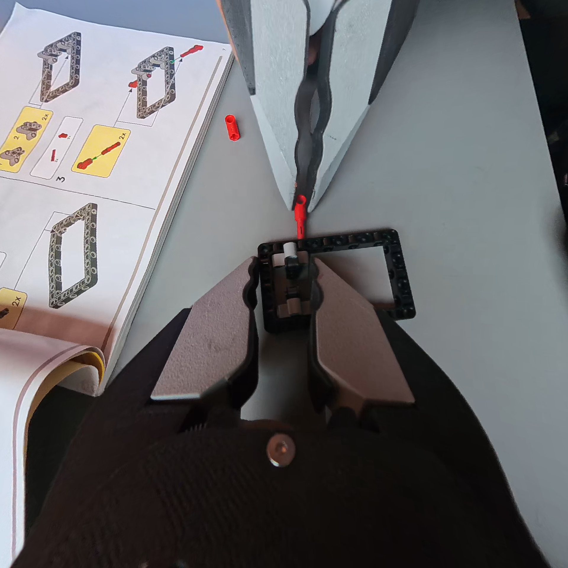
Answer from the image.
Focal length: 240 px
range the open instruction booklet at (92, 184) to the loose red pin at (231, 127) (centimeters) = 10.6
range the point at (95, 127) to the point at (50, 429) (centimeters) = 20.6
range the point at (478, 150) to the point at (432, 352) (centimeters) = 14.5
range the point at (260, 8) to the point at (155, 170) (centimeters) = 11.2
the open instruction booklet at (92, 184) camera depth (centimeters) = 16.8
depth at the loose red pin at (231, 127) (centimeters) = 17.4
